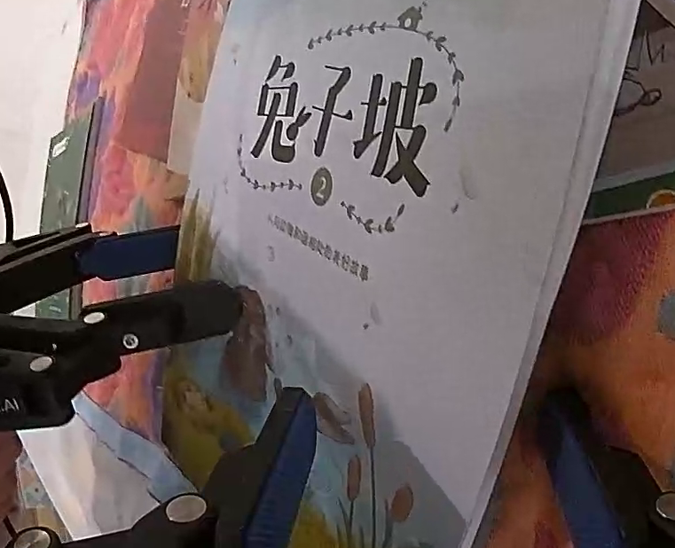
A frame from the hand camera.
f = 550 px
Report the depth value at the point at (639,262). 98 millimeters
Tell me which of the point at (555,399) and the point at (605,492) sits nearer to the lens. The point at (605,492)
Please tell me the depth of the point at (292,131) as seen from the camera. 163 millimeters
Is it the case that the point at (359,110) is closer to the camera than the point at (106,251)? Return a boolean. True
Work out how far the point at (153,516) is from the camera's viewpoint. 81 millimeters
Give the 3D distance separating the point at (292,131) and the point at (555,399). 107 millimeters
Distance between the point at (106,251) and the point at (605,492) please 200 millimeters
